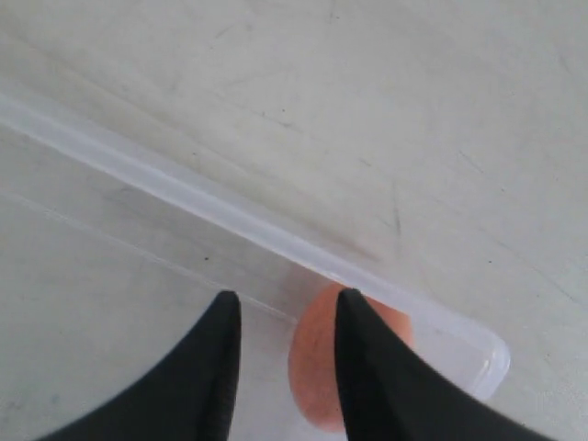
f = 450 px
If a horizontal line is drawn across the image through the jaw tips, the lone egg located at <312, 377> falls below it.
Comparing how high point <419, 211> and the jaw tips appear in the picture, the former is higher.
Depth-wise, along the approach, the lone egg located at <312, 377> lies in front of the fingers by 2.6 cm.
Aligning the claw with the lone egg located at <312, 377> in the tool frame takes 0.8 cm to the right and 4.2 cm down.
